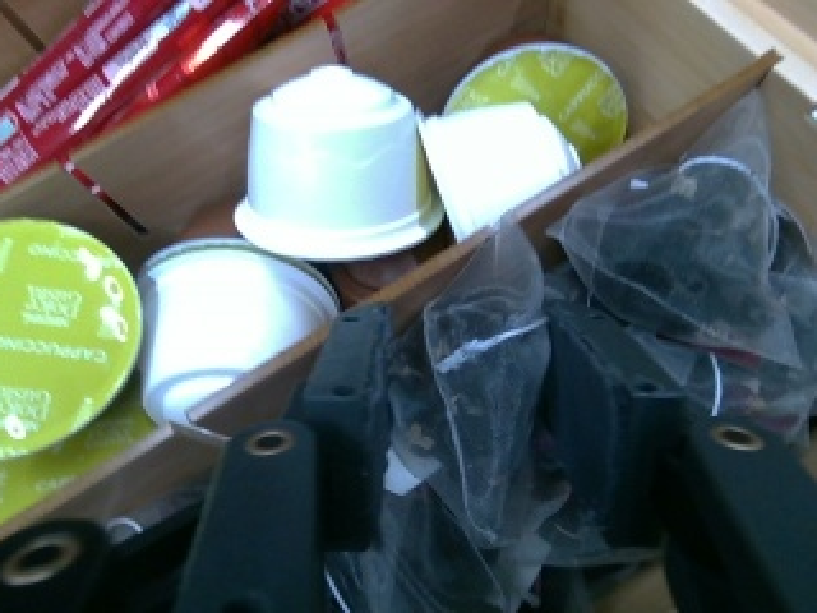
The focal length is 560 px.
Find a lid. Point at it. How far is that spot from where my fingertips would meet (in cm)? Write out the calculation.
Where the fingertips would meet: at (464, 339), depth ≈ 11.2 cm
Lid: at (14, 312), depth ≈ 11.5 cm
Ahead = object depth - fingertip depth = 11.5 - 11.2 = 0.3 cm
Right of the fingertips ≈ -9.4 cm
Down from the fingertips ≈ -0.5 cm
Distance = sqrt(ahead^2 + right^2 + down^2) = sqrt(0.3^2 + (-9.4)^2 + (-0.5)^2) = 9.4 cm
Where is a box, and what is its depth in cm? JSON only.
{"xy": [690, 52], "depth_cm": 12.8}
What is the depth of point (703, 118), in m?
0.114
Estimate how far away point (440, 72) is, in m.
0.160
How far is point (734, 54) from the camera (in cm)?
12.0
